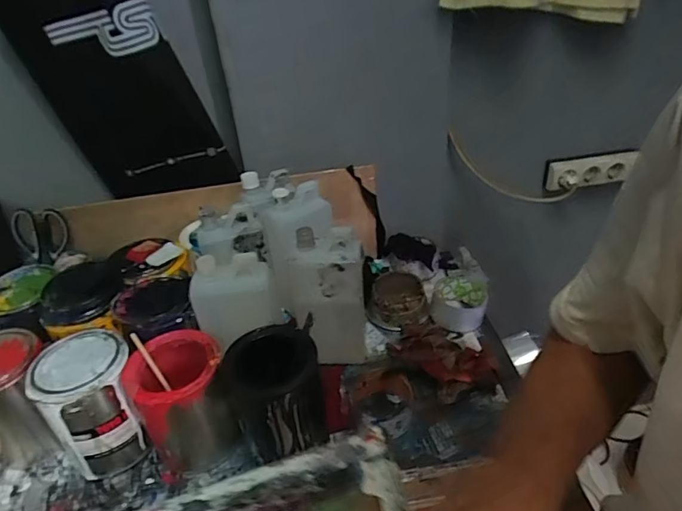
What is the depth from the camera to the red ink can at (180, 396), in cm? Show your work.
Opposite edges: (167, 333), (198, 472)
Physical span across the line of sight: about 17.9 cm
Span in pixels = sqrt((198 - 167)^2 + (472 - 333)^2) = 142 px
Focal length: about 480 px
Depth = focal length * physical span / span in pixels = 480 * 17.9 / 142 = 60.5 cm
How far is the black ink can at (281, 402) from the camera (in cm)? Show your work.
Opposite edges: (259, 327), (296, 453)
Physical span across the line of sight: about 16.3 cm
Span in pixels = sqrt((296 - 259)^2 + (453 - 327)^2) = 131 px
Depth = focal length * physical span / span in pixels = 480 * 16.3 / 131 = 59.7 cm
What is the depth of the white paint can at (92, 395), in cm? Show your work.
Opposite edges: (69, 335), (97, 480)
Physical span across the line of sight: about 18.7 cm
Span in pixels = sqrt((97 - 69)^2 + (480 - 335)^2) = 148 px
Depth = focal length * physical span / span in pixels = 480 * 18.7 / 148 = 60.6 cm
